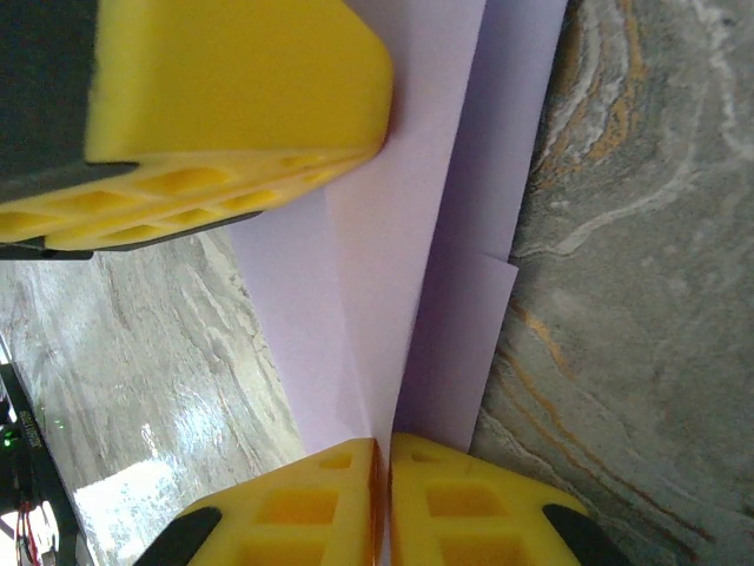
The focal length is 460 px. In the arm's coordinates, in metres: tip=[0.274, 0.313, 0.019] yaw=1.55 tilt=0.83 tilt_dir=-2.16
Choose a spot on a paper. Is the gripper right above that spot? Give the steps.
Paper: at (333, 262)
Where the gripper would land: (398, 451)
Gap right in the image ≈ -0.014 m
Gap up in the image ≈ 0.040 m
Image right, in the arm's axes = (cos(yaw), sin(yaw)) = (cos(1.55), sin(1.55)) = (0.021, 1.000)
Image up, in the arm's axes = (-sin(yaw), cos(yaw)) = (-1.000, 0.021)
Move = gap right × image right + gap up × image up = -0.014 × (0.021, 1.000) + 0.040 × (-1.000, 0.021) = (-0.040, -0.013) m
Goal = tip + move = (0.274, 0.313) + (-0.040, -0.013) = (0.234, 0.300) m
Distance to move = √((-0.040)² + (-0.013)²) = 0.042 m
Lined up (within 0.02 m)? 0.042 ≥ 0.02, so no
